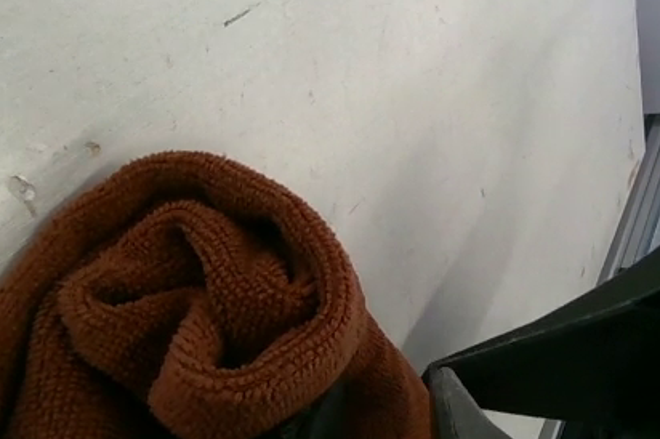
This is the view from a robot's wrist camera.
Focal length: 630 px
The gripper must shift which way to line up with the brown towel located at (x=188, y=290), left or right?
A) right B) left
B
